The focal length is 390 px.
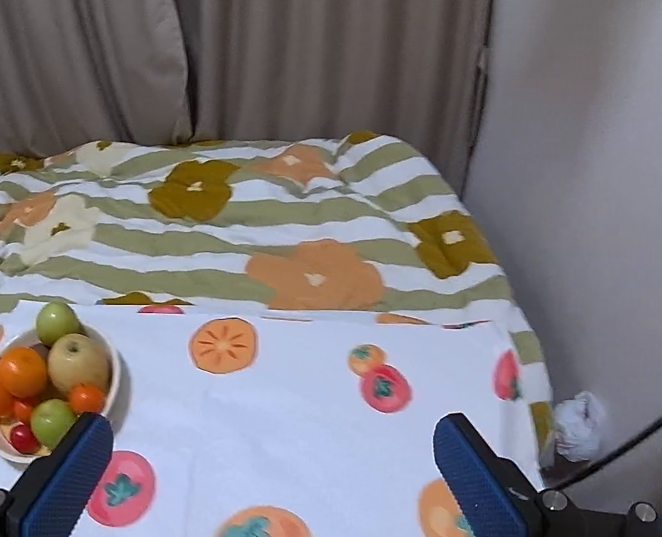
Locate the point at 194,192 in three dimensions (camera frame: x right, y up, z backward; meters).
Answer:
(-0.363, 0.214, -0.987)

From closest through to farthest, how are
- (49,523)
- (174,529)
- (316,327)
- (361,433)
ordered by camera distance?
1. (49,523)
2. (174,529)
3. (361,433)
4. (316,327)

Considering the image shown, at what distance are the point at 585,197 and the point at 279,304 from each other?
30.64 inches

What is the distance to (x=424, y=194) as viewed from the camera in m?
1.052

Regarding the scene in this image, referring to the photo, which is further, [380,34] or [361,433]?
[380,34]

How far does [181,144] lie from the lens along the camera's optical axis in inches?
48.57

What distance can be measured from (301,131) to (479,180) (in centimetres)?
68.4

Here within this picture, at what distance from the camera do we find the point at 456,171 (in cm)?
143.9

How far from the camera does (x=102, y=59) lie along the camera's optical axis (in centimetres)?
104.3

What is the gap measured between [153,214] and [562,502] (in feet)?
3.396

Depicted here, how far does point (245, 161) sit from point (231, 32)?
0.479 metres

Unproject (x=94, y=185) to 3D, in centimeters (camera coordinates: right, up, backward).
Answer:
(-71.2, 27.5, -100.1)

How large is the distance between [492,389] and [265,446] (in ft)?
0.896

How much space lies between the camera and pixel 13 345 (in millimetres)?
353

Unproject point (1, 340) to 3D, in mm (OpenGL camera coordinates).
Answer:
(-459, -91, -386)

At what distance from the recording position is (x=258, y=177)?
973 mm

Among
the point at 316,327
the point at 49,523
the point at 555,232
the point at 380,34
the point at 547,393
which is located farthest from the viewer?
the point at 380,34

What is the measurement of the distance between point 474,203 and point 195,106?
1.064m

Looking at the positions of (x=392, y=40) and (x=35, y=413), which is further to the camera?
(x=392, y=40)

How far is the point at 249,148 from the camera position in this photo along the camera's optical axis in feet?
4.160

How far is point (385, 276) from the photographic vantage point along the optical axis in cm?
80.8

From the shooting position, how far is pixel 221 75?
1.170 metres

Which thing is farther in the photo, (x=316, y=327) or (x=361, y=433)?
(x=316, y=327)
